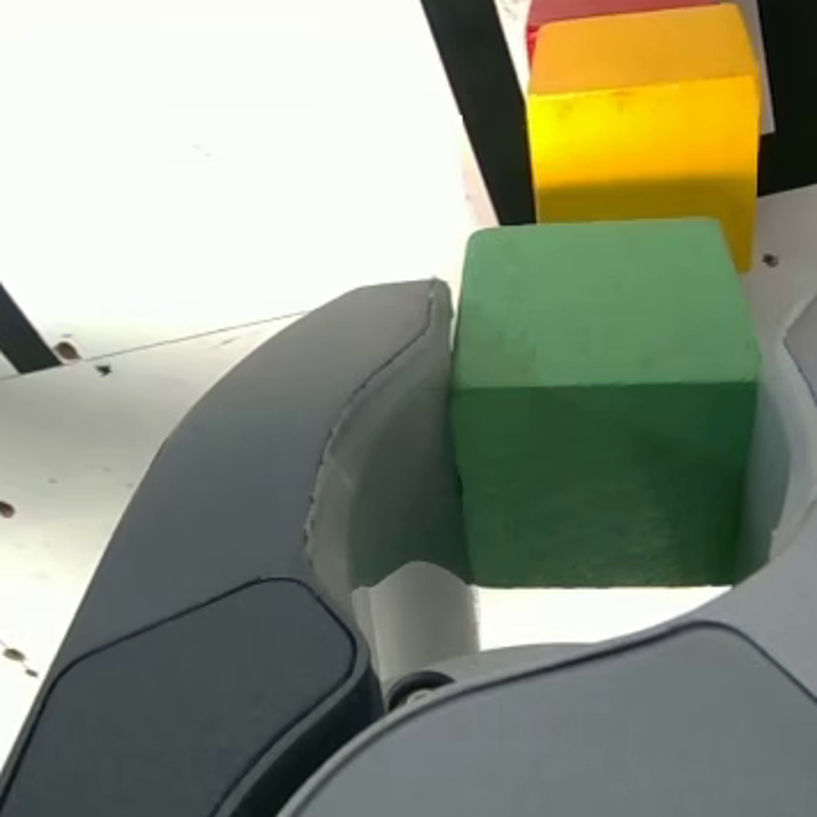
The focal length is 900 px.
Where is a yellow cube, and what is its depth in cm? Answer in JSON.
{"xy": [643, 97], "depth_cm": 15.2}
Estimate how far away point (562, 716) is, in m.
0.058
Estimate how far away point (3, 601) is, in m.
0.425
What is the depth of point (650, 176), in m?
0.159
